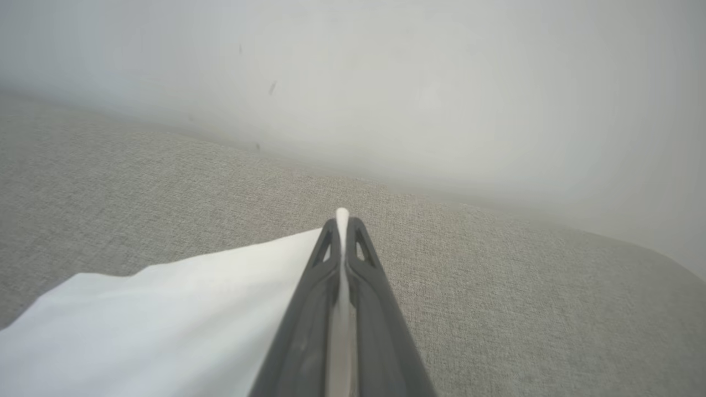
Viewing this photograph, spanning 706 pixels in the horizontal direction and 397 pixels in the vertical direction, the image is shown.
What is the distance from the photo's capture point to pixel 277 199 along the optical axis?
202 mm

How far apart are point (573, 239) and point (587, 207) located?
18.2 cm

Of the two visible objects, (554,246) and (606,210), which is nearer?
(554,246)

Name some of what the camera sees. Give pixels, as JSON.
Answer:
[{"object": "white sleeve", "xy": [192, 315]}]

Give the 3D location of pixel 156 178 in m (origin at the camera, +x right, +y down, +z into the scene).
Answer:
(-0.147, -0.015, 0.202)

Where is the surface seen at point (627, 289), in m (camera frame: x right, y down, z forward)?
(0.193, 0.064, 0.179)

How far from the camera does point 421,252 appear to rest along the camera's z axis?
0.593 ft

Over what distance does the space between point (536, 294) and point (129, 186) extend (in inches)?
11.23

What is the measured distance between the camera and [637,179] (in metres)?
0.307

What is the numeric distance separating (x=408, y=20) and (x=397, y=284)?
23.3cm

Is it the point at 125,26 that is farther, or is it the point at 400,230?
the point at 125,26

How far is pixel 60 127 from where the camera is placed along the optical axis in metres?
0.237

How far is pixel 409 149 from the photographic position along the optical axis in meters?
0.338

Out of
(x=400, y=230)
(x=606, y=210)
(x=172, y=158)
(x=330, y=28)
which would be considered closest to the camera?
(x=400, y=230)

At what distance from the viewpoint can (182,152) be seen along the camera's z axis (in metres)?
0.232

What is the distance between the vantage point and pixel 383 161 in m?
0.356

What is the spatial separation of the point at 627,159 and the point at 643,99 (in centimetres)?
7.1

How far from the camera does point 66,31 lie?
309 millimetres
